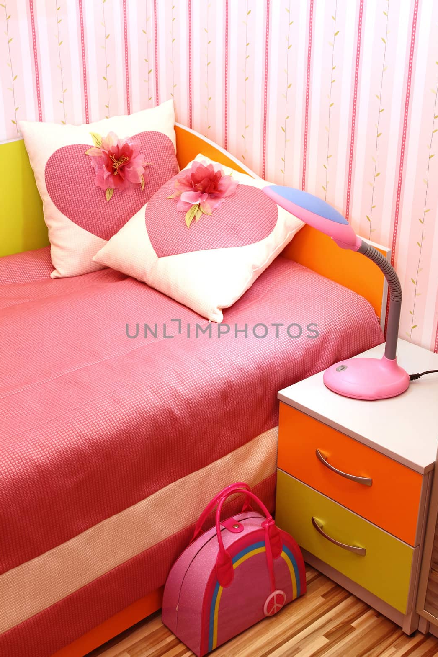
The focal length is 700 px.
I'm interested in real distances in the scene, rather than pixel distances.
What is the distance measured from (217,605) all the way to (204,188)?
1121mm

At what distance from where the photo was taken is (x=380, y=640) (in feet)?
5.34

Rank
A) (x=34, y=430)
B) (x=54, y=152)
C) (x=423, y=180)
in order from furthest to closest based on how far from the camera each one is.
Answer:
1. (x=54, y=152)
2. (x=423, y=180)
3. (x=34, y=430)

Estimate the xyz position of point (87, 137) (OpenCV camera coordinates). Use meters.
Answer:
(-0.41, -0.59, 2.18)

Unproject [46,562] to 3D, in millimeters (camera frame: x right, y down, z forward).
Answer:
(-342, 462, 1394)

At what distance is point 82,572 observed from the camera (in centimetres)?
146

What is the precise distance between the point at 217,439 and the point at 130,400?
0.25m

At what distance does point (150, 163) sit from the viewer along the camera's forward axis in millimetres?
2245

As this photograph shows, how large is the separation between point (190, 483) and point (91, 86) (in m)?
1.44

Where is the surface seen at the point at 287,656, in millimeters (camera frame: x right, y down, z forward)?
(155, 740, 1588)

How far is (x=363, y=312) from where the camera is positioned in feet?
6.30

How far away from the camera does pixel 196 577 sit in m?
1.54

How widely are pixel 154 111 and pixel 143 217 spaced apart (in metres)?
0.46

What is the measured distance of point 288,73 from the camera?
2.01 m

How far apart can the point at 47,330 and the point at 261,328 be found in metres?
0.55

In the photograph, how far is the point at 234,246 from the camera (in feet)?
6.32

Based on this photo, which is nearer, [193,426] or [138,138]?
[193,426]

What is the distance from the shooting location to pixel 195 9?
7.22 ft

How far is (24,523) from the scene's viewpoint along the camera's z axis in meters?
1.34

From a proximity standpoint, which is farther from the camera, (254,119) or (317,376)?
(254,119)

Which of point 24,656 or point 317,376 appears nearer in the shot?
point 24,656

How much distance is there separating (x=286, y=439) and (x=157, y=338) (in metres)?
0.41

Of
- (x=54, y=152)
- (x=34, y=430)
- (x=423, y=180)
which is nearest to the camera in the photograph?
(x=34, y=430)
